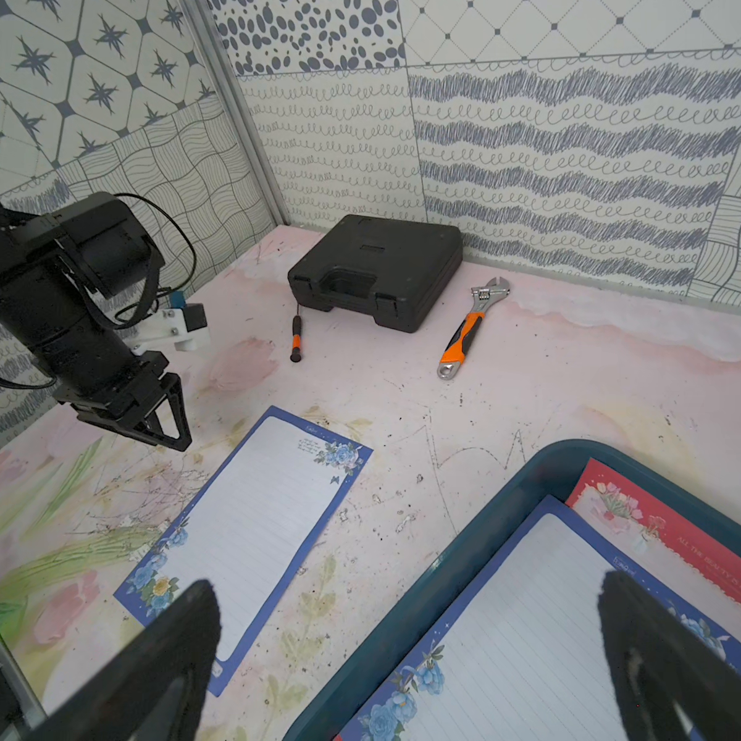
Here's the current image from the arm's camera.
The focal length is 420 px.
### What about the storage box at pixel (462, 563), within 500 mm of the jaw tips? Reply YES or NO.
YES

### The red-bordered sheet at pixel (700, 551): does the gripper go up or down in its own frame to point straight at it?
down

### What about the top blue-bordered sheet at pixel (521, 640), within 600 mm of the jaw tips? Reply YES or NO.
YES

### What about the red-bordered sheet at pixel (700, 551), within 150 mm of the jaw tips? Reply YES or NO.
NO

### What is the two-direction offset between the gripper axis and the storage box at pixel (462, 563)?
47 mm right and 202 mm down

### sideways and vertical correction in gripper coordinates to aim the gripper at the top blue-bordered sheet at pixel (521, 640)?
92 mm right and 244 mm down

